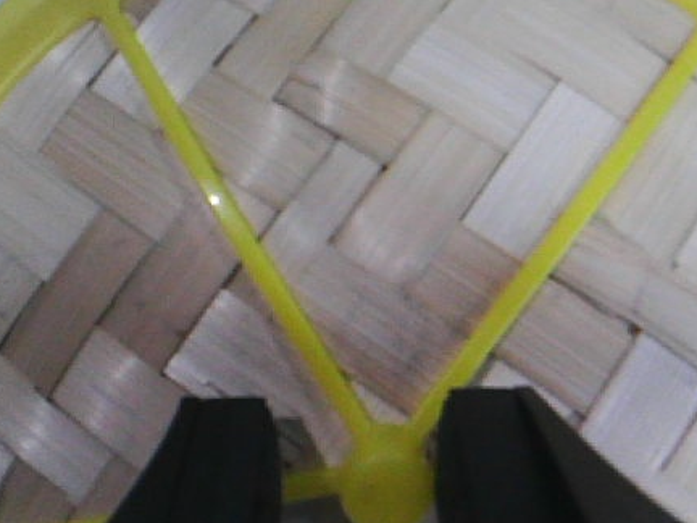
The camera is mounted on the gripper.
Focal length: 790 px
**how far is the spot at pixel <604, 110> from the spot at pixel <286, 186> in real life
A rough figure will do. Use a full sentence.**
Taking depth into account, the spot at pixel <286, 186> and the spot at pixel <604, 110> are 6 cm apart.

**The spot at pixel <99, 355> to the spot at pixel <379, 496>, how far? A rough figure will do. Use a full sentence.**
Measured in 3D, the distance from the spot at pixel <99, 355> to the spot at pixel <379, 496> is 5 cm.

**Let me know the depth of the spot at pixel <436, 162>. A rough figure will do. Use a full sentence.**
From the look of it, the spot at pixel <436, 162> is 14 cm from the camera.

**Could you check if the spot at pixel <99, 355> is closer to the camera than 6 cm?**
No.

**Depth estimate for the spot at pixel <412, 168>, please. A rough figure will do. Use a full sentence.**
The picture puts the spot at pixel <412, 168> at a depth of 14 cm.

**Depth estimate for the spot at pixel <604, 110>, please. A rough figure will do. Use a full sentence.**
The spot at pixel <604, 110> is at a depth of 14 cm.

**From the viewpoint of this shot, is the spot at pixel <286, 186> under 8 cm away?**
No.

